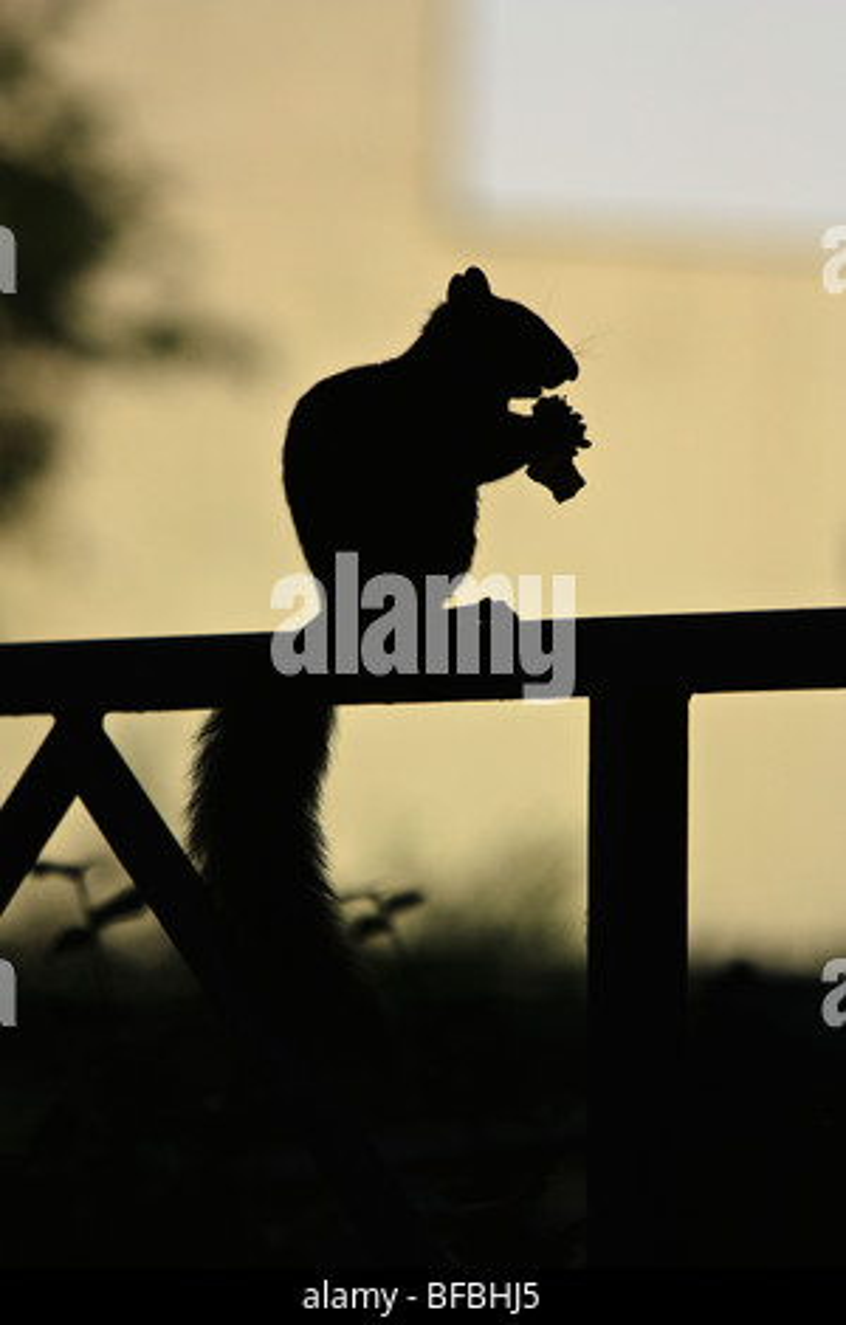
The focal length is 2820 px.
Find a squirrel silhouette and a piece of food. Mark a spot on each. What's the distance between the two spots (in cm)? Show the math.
Squirrel silhouette: at (393, 522), depth ≈ 155.9 cm
Piece of food: at (556, 446), depth ≈ 145.7 cm
Gap across the image ≈ 9.2 cm
Depth gap = 155.9 − 145.7 = 10.2 cm
Total distance = √(gap across the image² + depth gap²) = √(9.2² + 10.2²) = 13.7 cm
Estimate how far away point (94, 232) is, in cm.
194.7
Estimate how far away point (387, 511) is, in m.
1.559
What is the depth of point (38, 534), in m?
1.884
